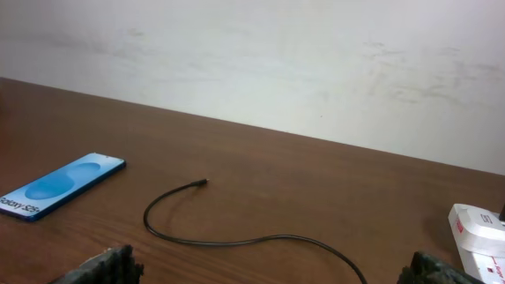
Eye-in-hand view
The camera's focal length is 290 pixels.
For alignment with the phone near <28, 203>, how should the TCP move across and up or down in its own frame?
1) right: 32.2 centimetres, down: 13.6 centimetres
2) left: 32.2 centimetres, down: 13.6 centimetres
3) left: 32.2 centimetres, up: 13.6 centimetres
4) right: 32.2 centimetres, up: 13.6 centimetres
2) left: 32.2 centimetres, down: 13.6 centimetres
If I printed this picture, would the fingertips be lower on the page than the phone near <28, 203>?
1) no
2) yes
2) yes
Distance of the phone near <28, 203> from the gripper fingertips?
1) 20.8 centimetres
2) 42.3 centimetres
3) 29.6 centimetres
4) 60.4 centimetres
2) 42.3 centimetres
